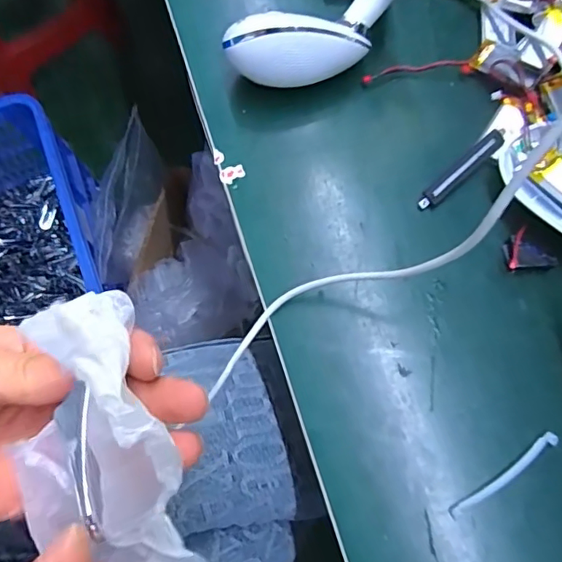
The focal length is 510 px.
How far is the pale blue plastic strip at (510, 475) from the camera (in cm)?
25.6
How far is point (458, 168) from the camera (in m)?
0.29
